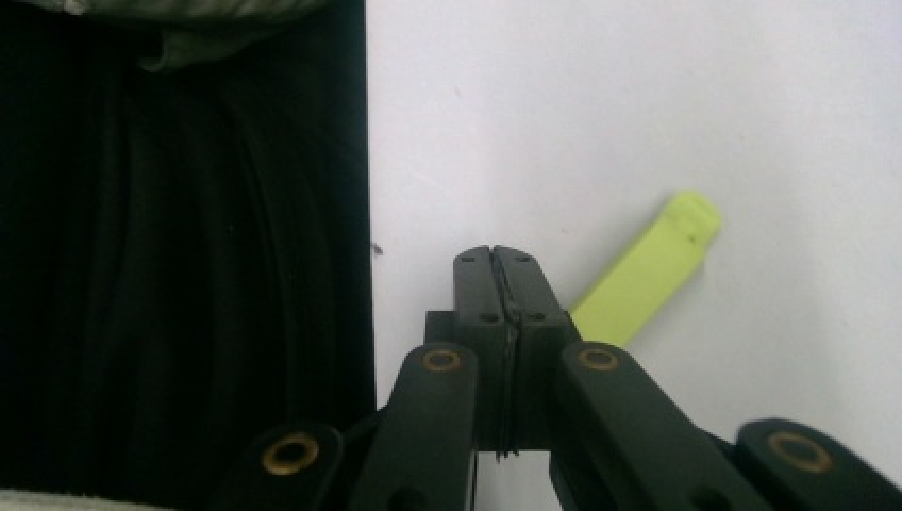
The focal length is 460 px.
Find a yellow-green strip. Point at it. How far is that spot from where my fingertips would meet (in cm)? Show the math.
Where the fingertips would meet: at (486, 282), depth ≈ 11.2 cm
Yellow-green strip: at (643, 271), depth ≈ 10.9 cm
Ahead = object depth - fingertip depth = 10.9 - 11.2 = -0.3 cm
Right of the fingertips ≈ 3.7 cm
Down from the fingertips ≈ -0.3 cm
Straight-line distance = √(ahead² + right² + down²) = √((-0.3)² + 3.7² + (-0.3)²) = 3.7 cm
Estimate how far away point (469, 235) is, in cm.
11.9
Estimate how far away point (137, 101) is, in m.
0.161
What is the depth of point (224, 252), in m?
0.150
